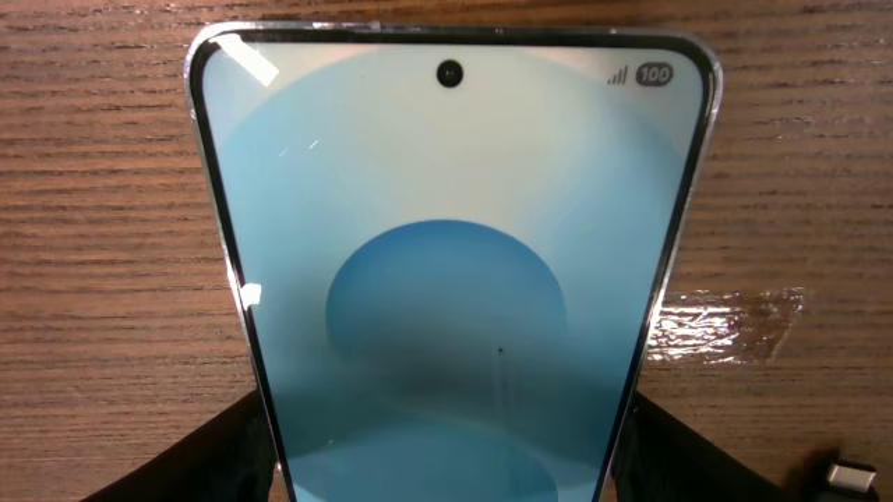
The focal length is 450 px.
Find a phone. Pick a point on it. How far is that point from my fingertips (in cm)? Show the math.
Where the fingertips would meet: at (442, 412), depth: about 9.5 cm
Phone: at (451, 166), depth: about 6.5 cm
Ahead = object depth - fingertip depth = 6.5 - 9.5 = -3.0 cm
Right of the fingertips: about 0.2 cm
Down from the fingertips: about -4.6 cm
Distance = sqrt(ahead^2 + right^2 + down^2) = sqrt((-3.0)^2 + 0.2^2 + (-4.6)^2) = 5.5 cm
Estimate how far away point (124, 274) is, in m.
0.08
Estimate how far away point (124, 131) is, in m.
0.07
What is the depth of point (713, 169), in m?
0.07
